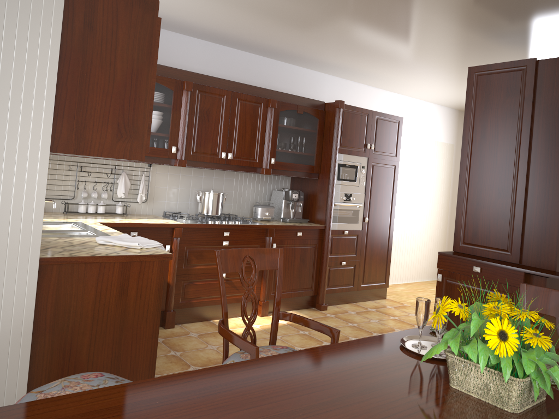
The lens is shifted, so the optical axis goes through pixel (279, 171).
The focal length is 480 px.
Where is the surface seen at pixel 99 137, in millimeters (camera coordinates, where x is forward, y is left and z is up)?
(2172, 812, 149)

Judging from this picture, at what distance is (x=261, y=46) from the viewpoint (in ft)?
14.8

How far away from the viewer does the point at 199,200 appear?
165 inches

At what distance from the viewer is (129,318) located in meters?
2.27

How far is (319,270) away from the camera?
469 centimetres

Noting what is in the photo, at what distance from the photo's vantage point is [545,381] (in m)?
1.07

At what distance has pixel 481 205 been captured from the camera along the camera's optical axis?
137 inches

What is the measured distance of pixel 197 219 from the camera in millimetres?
4055

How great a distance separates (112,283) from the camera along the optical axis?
2.21m

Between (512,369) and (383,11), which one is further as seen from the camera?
(383,11)

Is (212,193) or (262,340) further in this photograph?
(212,193)

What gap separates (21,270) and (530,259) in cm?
299

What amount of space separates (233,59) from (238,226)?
1.67 meters

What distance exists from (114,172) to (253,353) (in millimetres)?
2812

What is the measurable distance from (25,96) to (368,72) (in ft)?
12.9

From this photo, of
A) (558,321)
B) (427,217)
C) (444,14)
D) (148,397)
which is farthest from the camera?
(427,217)

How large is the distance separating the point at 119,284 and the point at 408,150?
15.9 feet

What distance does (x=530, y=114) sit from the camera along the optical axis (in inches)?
128

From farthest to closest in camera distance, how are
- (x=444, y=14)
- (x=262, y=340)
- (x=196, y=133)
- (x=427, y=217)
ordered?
(x=427, y=217) > (x=196, y=133) > (x=262, y=340) > (x=444, y=14)

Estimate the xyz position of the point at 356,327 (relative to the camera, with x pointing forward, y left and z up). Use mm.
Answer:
(4180, -664, -1358)

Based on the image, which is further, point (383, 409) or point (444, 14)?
point (444, 14)

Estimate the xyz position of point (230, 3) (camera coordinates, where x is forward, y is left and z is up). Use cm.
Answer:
(344, 35, 120)

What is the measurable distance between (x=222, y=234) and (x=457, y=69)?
2769 millimetres
